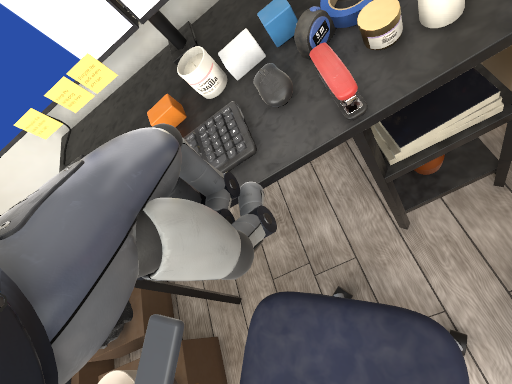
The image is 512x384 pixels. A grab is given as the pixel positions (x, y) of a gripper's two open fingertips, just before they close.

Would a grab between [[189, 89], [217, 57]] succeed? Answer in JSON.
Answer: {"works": true}

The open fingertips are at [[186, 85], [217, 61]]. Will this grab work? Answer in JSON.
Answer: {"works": true}

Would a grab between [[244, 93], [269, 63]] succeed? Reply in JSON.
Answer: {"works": false, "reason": "misses"}

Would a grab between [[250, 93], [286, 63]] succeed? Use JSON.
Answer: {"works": true}

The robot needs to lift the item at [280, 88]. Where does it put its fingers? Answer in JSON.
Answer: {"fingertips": [[259, 102], [292, 74]]}

